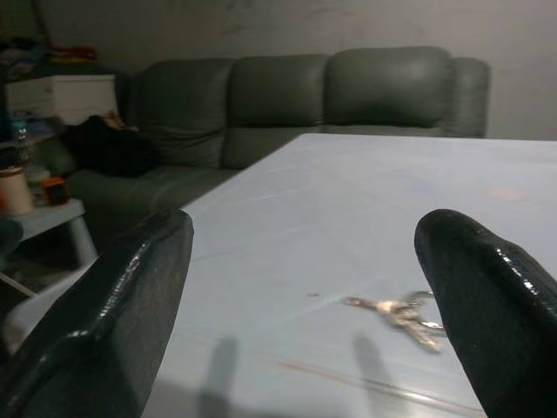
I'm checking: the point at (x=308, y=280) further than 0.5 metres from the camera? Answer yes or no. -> no
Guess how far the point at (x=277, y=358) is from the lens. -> 0.199 metres
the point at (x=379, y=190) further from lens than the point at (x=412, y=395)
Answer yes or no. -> yes
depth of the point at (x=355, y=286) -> 0.264 metres
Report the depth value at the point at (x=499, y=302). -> 0.067 metres
